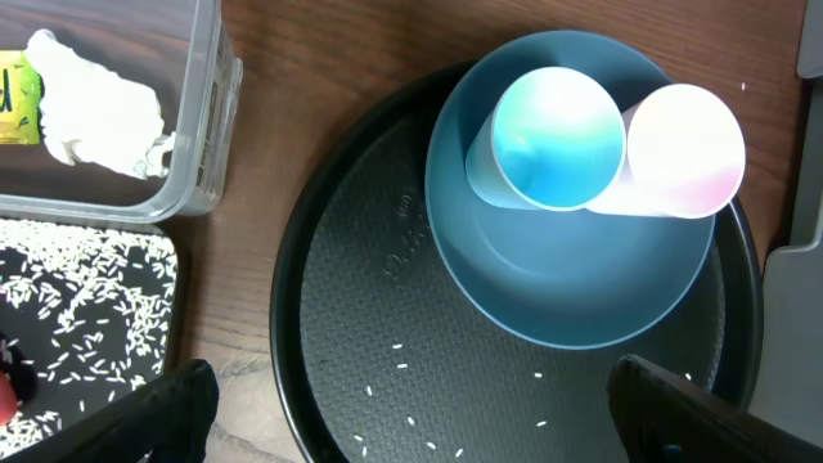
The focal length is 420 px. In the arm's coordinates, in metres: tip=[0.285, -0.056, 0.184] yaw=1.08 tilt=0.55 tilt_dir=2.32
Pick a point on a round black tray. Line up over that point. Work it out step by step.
Round black tray: pixel (367, 296)
Going straight down, the gripper lands at: (356, 300)
Error right in the image ≈ 0.007 m
Error up in the image ≈ 0.002 m
Image right, in the arm's axes = (cos(yaw), sin(yaw)) = (cos(1.08), sin(1.08)) = (0.471, 0.882)
Image up, in the arm's axes = (-sin(yaw), cos(yaw)) = (-0.882, 0.471)
Move = error right × image right + error up × image up = 0.007 × (0.471, 0.882) + 0.002 × (-0.882, 0.471) = (0.002, 0.007) m
Target = tip + move = (0.285, -0.056) + (0.002, 0.007) = (0.287, -0.049) m
Length of the move = √(0.002² + 0.007²) = 0.007 m
Lined up already (within 0.02 m)? 0.007 < 0.02, so yes
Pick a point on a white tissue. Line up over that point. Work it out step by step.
White tissue: pixel (100, 121)
Going straight down, the gripper lands at: (356, 300)
Error right in the image ≈ -0.148 m
Error up in the image ≈ 0.103 m
Image right, in the arm's axes = (cos(yaw), sin(yaw)) = (cos(1.08), sin(1.08)) = (0.471, 0.882)
Image up, in the arm's axes = (-sin(yaw), cos(yaw)) = (-0.882, 0.471)
Move = error right × image right + error up × image up = -0.148 × (0.471, 0.882) + 0.103 × (-0.882, 0.471) = (-0.161, -0.082) m
Target = tip + move = (0.285, -0.056) + (-0.161, -0.082) = (0.124, -0.138) m
Length of the move = √((-0.161)² + (-0.082)²) = 0.181 m
Lined up already (within 0.02 m)? 0.181 ≥ 0.02, so no
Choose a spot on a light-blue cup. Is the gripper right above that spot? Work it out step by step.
Light-blue cup: pixel (547, 149)
Going straight down, the gripper lands at: (356, 300)
Error right in the image ≈ 0.117 m
Error up in the image ≈ 0.099 m
Image right, in the arm's axes = (cos(yaw), sin(yaw)) = (cos(1.08), sin(1.08)) = (0.471, 0.882)
Image up, in the arm's axes = (-sin(yaw), cos(yaw)) = (-0.882, 0.471)
Move = error right × image right + error up × image up = 0.117 × (0.471, 0.882) + 0.099 × (-0.882, 0.471) = (-0.032, 0.150) m
Target = tip + move = (0.285, -0.056) + (-0.032, 0.150) = (0.253, 0.094) m
Length of the move = √((-0.032)² + 0.150²) = 0.153 m
Lined up (within 0.02 m)? 0.153 ≥ 0.02, so no
